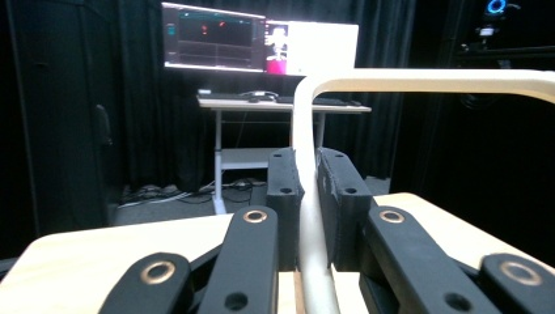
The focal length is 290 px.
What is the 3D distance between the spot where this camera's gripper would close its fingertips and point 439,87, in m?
0.114

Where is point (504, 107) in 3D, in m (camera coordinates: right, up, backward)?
(0.894, 0.197, -1.113)

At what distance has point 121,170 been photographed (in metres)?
1.841

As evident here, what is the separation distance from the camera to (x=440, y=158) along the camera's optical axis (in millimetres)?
1379

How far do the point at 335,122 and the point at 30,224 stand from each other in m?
1.970

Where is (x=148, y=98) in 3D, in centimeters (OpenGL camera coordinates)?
(-87.7, 40.0, -191.6)

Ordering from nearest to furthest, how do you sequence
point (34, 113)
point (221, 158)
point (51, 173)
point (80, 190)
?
point (34, 113), point (51, 173), point (80, 190), point (221, 158)

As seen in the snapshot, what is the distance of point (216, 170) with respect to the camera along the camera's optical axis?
74.29 inches

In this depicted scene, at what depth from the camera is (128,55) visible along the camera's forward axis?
178.7 centimetres

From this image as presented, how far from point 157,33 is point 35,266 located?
5.558ft

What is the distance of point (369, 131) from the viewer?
8.117 feet

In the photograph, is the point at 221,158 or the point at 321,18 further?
the point at 321,18

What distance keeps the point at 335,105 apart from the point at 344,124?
0.685 meters

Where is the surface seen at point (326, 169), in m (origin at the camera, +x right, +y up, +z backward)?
(0.015, -0.004, -0.090)

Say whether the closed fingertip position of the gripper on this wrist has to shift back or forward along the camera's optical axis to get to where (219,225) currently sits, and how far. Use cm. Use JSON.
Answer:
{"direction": "forward", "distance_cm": 42.1}

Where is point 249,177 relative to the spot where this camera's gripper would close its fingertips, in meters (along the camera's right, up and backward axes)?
(-0.246, -0.153, -2.231)

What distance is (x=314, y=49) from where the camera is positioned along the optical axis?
6.021ft

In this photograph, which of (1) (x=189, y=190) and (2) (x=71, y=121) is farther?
(1) (x=189, y=190)

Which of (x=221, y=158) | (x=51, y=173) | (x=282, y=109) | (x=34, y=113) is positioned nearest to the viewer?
(x=34, y=113)

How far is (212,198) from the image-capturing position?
201.7 cm

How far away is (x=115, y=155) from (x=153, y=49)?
713 millimetres

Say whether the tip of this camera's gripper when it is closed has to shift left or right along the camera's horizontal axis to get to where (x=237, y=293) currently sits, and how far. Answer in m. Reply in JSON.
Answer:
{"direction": "left", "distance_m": 0.017}

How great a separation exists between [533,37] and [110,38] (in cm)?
203.9

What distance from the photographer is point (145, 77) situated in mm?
1874

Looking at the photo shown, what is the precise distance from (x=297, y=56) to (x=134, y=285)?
192.9 cm

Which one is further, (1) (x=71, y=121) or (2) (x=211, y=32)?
(2) (x=211, y=32)

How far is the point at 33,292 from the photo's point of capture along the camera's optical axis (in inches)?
14.02
